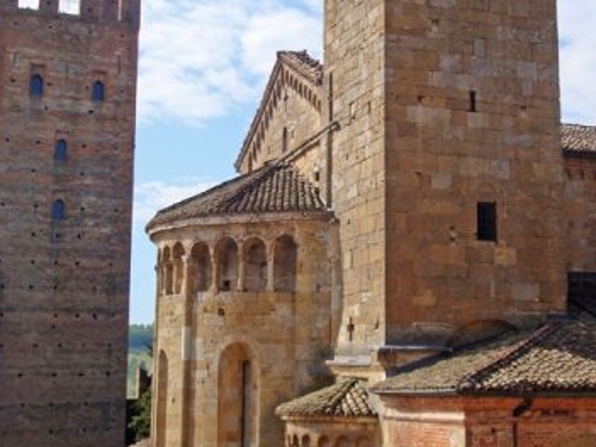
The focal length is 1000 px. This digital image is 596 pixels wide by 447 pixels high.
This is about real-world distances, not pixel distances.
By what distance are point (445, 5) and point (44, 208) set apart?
24.7 metres

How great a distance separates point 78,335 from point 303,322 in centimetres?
2159

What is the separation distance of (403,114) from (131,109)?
25.0m

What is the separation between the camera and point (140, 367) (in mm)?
40823

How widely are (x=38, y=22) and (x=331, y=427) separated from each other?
28.2 m

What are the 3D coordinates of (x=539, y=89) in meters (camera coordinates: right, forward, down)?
(4.38, 17.96, -2.43)

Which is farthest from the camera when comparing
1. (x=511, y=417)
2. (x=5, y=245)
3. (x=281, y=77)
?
(x=5, y=245)

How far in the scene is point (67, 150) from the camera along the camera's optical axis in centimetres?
3942

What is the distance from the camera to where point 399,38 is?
684 inches

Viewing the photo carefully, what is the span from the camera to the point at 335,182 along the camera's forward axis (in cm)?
1899

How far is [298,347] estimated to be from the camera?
1882 centimetres

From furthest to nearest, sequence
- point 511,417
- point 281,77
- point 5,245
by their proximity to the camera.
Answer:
point 5,245, point 281,77, point 511,417

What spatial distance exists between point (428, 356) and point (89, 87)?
26.8 metres

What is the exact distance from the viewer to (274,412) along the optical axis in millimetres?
18577

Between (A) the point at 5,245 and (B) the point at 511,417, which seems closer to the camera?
(B) the point at 511,417

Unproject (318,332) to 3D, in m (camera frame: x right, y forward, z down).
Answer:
(0.38, 18.82, 2.02)

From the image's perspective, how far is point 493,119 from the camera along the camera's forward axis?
694 inches

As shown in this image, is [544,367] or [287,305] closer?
[544,367]

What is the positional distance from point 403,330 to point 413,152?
3040 millimetres

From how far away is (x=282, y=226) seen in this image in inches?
746

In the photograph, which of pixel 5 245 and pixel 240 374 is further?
pixel 5 245

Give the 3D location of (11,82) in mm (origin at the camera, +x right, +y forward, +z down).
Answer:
(-11102, 39302, -5473)

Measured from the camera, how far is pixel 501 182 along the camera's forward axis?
17512 millimetres
